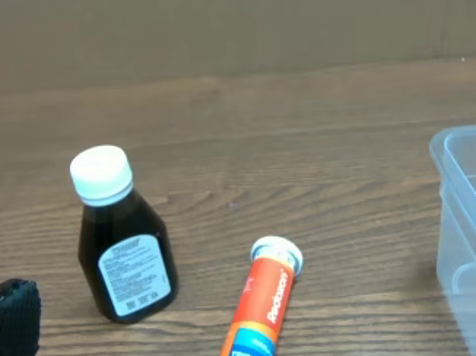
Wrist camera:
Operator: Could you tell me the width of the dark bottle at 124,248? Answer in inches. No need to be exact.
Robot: 2
